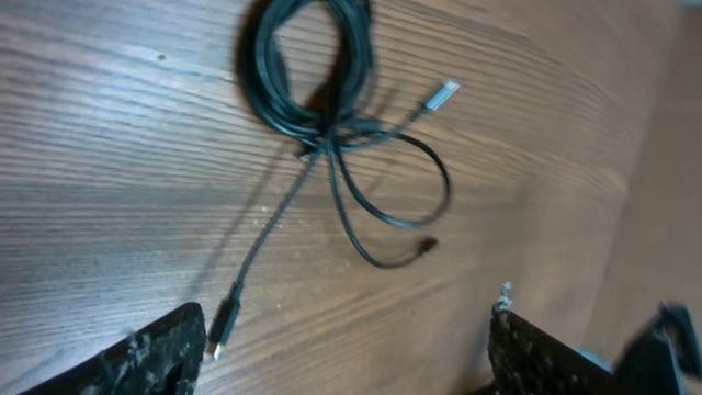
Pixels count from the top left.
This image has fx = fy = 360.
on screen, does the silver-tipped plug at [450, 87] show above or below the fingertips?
above
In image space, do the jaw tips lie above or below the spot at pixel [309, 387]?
above
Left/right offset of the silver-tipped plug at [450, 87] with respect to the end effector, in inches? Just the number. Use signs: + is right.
+3.7
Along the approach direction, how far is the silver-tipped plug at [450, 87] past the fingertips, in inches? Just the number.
11.1
